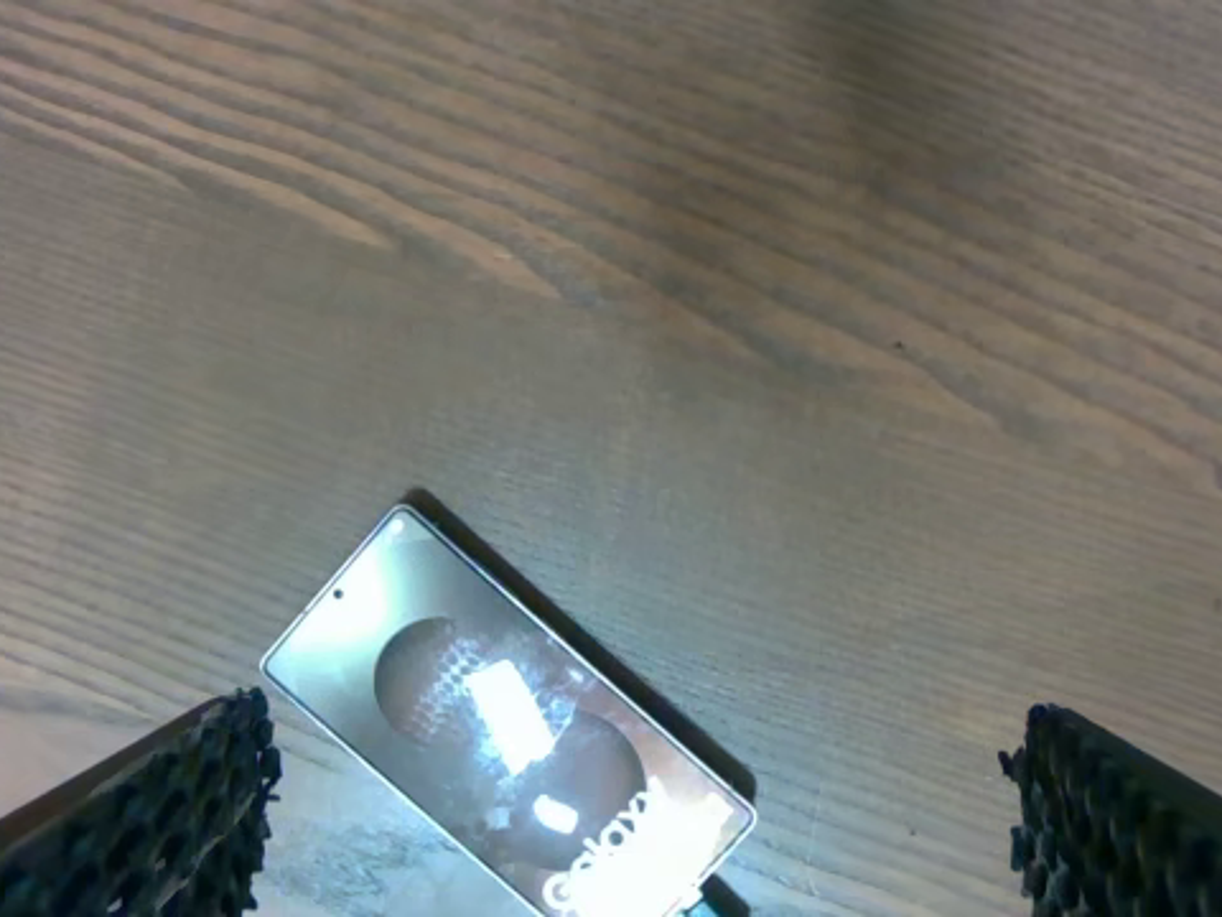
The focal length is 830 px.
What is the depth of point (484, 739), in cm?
27.9
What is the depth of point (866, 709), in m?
0.290
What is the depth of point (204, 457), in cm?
28.5
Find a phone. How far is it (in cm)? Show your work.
Location: (416, 661)
Endpoints: (437, 824), (581, 659)
Size in pixels = √((581 - 437)² + (824 - 659)²) = 219 px
Physical size ≈ 7.8 cm
Depth = focal length × physical size / size in pixels = 830 × 7.8 / 219 = 29.6 cm
